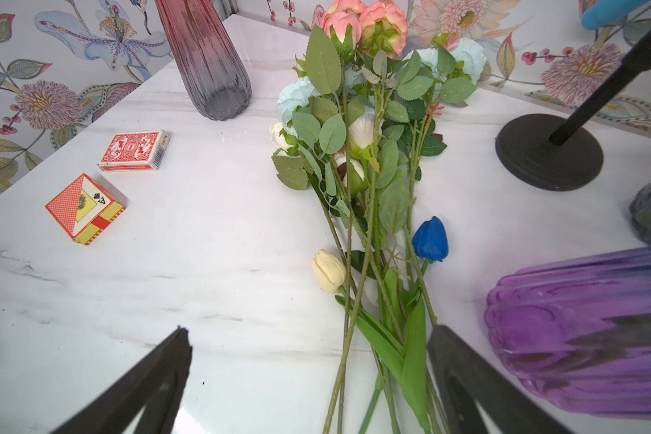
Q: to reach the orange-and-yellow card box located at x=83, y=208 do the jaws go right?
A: nope
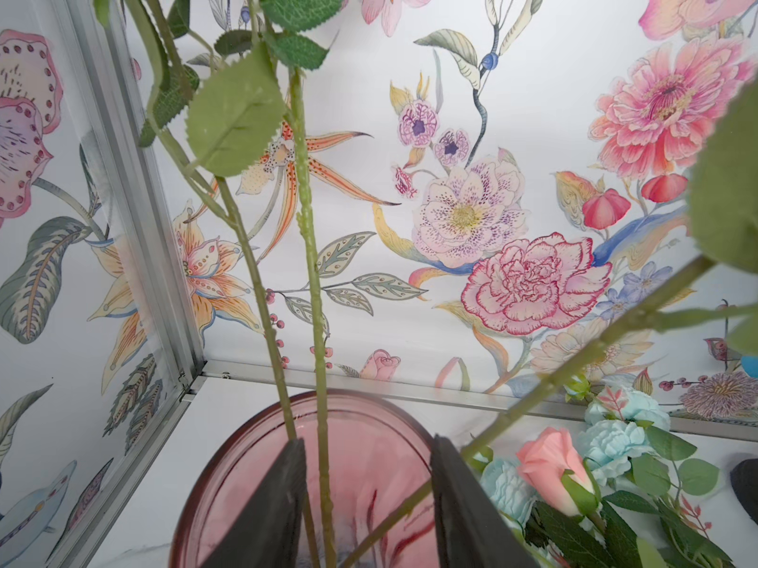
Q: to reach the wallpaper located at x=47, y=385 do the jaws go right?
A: nope
